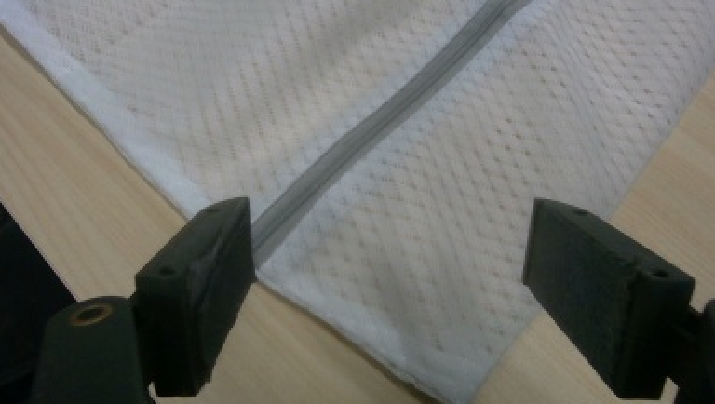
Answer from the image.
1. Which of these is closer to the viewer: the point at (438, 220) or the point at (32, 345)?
point at (438, 220)
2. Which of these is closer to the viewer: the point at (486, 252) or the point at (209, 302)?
point at (209, 302)
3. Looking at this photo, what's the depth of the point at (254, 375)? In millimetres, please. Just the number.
131
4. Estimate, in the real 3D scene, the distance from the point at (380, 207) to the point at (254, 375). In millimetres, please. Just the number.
70
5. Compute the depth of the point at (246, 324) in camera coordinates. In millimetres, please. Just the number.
136
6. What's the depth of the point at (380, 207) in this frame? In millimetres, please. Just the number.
143
